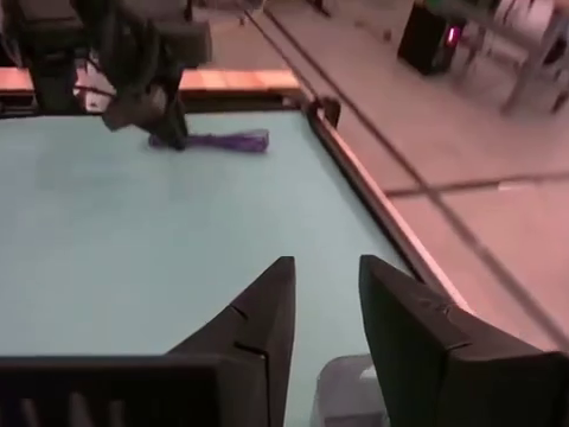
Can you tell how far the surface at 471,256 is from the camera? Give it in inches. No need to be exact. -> About 66 inches
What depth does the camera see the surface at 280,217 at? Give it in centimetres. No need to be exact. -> About 46 centimetres
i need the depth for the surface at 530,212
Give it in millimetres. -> About 2003 millimetres
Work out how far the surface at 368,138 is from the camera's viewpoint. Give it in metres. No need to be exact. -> About 2.36 metres
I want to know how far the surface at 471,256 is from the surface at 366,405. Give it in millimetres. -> About 1586 millimetres
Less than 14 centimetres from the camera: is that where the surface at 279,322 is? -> Yes
